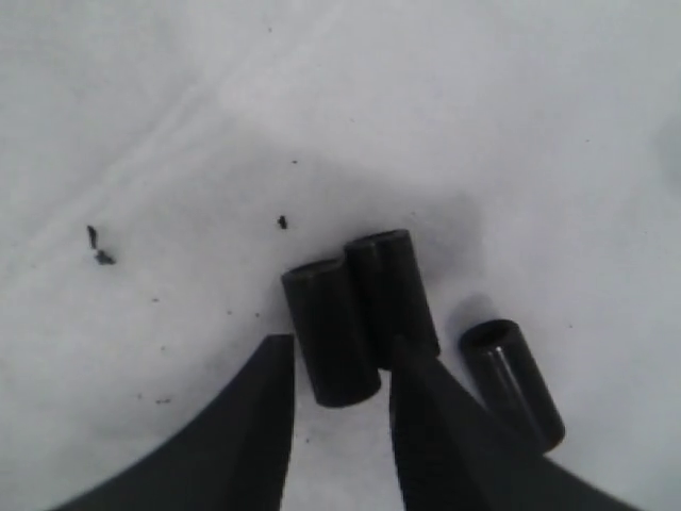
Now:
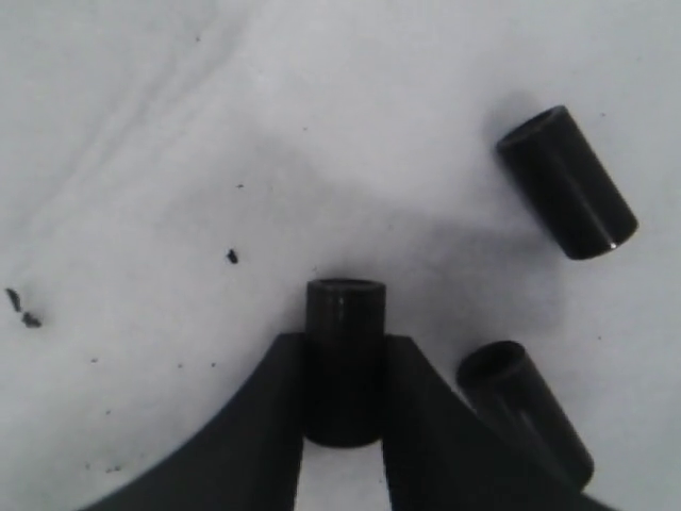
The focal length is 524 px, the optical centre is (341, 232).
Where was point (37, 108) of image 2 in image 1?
[133, 73]
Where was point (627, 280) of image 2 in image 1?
[594, 279]
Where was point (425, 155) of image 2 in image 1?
[445, 157]
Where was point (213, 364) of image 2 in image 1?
[257, 314]
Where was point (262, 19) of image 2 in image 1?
[326, 27]
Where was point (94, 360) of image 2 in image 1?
[155, 300]
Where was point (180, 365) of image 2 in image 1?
[228, 313]
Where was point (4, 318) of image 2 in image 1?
[81, 254]
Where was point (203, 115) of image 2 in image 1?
[271, 99]
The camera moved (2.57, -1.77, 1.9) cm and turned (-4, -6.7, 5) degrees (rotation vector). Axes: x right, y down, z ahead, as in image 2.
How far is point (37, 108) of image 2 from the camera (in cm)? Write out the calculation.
Same point in image 1: (133, 73)
Lens distortion: small
With the camera's turn undone = (133, 73) rotated by (4, 6.7, -5) degrees = (183, 55)
Parallax in x = 183 - 37 = 146 px
Pixels from centre = 183 - 341 = -158 px
Depth = (focal length * move right - pixels from centre * move ahead) / parallax = (524 * 2.57 - (-158) * 1.9) / 146 = (1346.68 - (-300.2)) / 146 = 1646.88 / 146 = 11.3 cm
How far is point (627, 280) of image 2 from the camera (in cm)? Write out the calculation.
Same point in image 1: (594, 279)
Lens distortion: small
With the camera's turn undone = (594, 279) rotated by (4, 6.7, -5) degrees = (675, 218)
Parallax in y = 218 - 280 = -62 px
Pixels from centre = 218 - 232 = -14 px
Depth = (focal length * move down - pixels from centre * move ahead) / parallax = (524 * (-1.77) - (-14) * 1.9) / (-62) = (-927.48 - (-26.6)) / (-62) = -900.88 / (-62) = 14.5 cm
